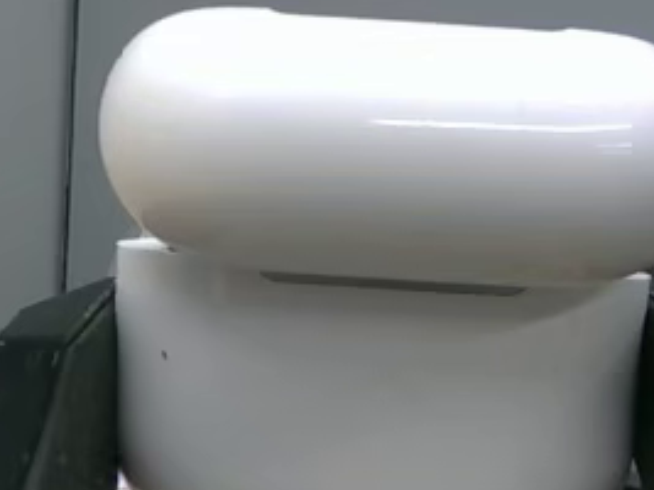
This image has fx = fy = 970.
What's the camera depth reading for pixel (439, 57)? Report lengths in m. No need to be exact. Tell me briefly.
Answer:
I'd estimate 0.08 m.
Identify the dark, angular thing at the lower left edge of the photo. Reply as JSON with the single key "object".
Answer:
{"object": "gripper finger"}
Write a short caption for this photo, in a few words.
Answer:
Glossy rounded white object up close
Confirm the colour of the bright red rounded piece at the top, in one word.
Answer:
White
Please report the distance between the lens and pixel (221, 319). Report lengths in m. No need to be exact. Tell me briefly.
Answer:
Estimated at 0.09 m.
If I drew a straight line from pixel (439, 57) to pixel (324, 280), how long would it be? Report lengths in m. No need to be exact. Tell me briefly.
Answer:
~0.02 m
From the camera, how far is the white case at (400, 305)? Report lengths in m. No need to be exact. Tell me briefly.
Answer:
Around 0.09 m.
